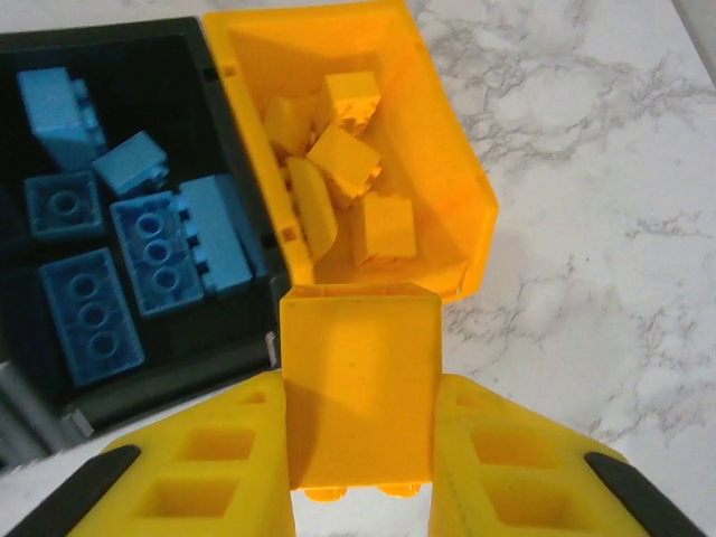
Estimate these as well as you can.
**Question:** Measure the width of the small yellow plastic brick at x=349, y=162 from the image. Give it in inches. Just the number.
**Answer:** 1.7

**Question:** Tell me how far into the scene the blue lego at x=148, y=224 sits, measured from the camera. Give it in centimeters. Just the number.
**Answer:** 24.0

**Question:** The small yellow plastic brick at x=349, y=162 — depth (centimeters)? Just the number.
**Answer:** 27.1

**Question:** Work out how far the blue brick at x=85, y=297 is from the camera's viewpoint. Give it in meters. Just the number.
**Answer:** 0.220

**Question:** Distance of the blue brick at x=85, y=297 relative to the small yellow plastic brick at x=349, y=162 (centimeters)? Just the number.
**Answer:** 16.3

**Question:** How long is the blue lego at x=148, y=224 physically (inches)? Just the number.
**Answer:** 2.6

